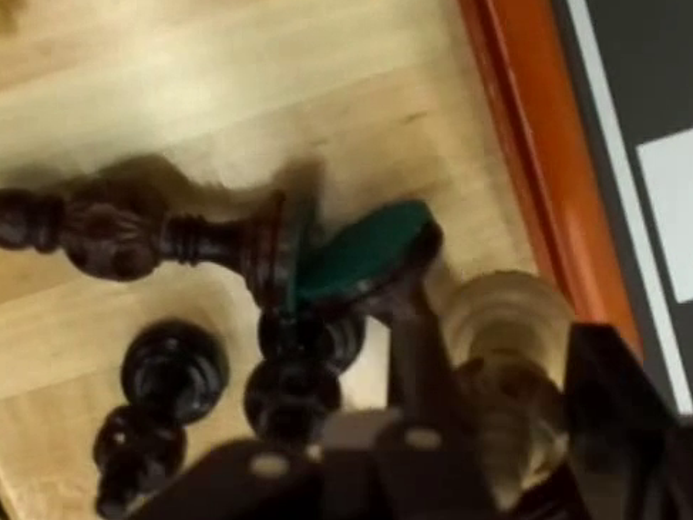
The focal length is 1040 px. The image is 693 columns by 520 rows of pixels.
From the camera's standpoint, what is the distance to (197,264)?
25.1cm

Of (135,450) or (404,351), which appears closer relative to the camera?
(404,351)

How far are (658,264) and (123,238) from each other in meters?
0.123

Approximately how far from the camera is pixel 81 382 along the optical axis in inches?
11.13

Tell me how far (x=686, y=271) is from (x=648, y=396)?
103mm

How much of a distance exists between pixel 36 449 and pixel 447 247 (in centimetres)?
13.0

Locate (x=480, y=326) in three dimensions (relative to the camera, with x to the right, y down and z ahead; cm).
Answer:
(2.4, 1.2, 18.7)

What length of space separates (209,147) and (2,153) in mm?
53

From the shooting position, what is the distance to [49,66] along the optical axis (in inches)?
9.93

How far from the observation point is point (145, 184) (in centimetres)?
26.0

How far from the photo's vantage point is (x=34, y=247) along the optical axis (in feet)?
0.829

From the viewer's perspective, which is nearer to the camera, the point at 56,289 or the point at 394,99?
the point at 394,99

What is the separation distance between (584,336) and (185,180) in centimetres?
12.7

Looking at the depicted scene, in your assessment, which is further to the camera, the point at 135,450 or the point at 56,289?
the point at 56,289

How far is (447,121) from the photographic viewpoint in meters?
0.249

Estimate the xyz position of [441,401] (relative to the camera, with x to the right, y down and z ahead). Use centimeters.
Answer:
(1.3, 1.9, 13.9)

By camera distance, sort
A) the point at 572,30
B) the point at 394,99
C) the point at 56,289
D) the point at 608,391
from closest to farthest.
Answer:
1. the point at 608,391
2. the point at 572,30
3. the point at 394,99
4. the point at 56,289

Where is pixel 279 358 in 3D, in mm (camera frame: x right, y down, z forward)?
(-15, 22, 233)

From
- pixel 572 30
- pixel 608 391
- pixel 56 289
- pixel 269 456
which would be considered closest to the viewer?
pixel 269 456

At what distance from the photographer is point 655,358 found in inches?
9.67

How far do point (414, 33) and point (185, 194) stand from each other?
2.71 inches

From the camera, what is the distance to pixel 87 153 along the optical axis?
259mm

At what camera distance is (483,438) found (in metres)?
0.160
